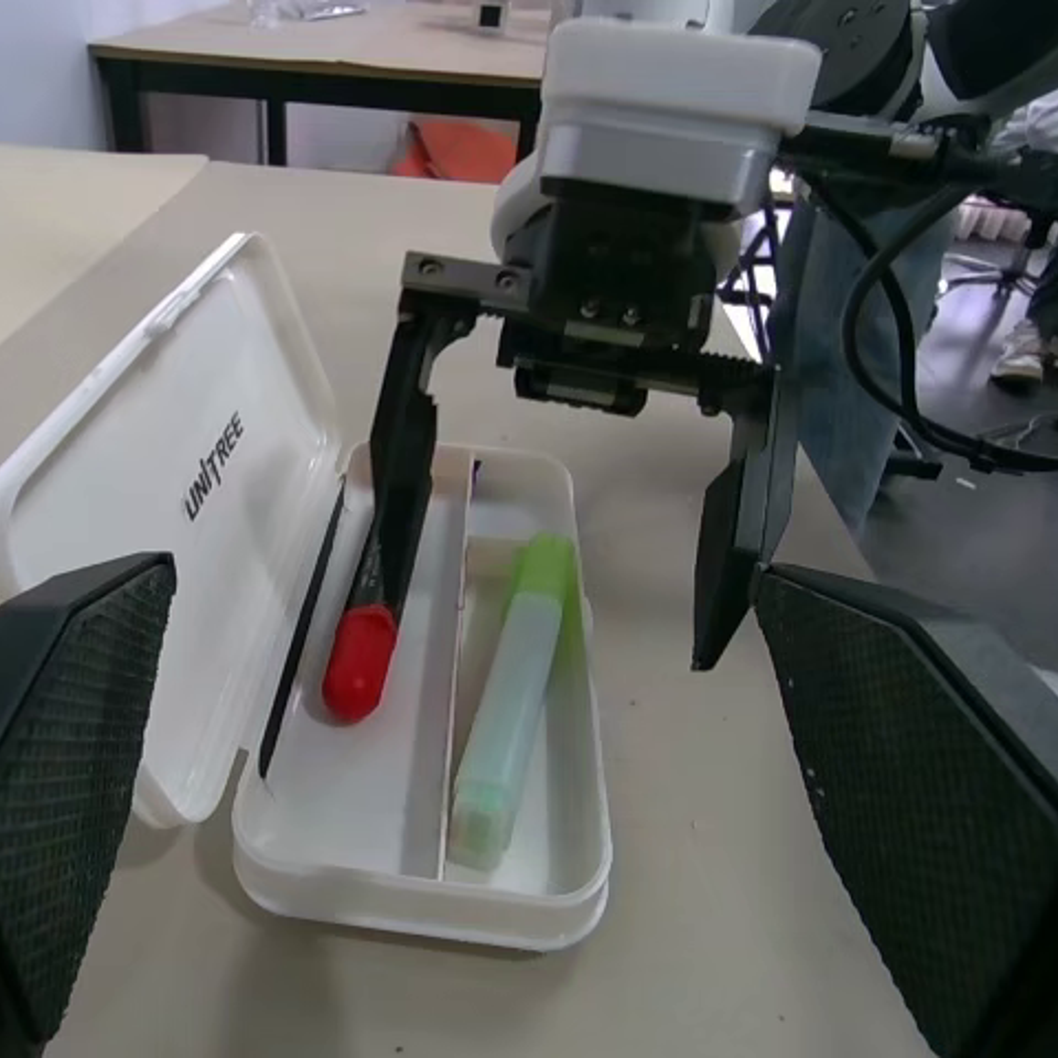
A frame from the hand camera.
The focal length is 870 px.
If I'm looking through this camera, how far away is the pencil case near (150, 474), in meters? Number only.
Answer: 0.203
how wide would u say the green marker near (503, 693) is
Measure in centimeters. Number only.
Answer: 1.5
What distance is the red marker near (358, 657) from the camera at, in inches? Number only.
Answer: 9.5
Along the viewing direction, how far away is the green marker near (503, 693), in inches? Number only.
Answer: 9.3
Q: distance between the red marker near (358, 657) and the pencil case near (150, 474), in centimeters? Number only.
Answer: 7.7
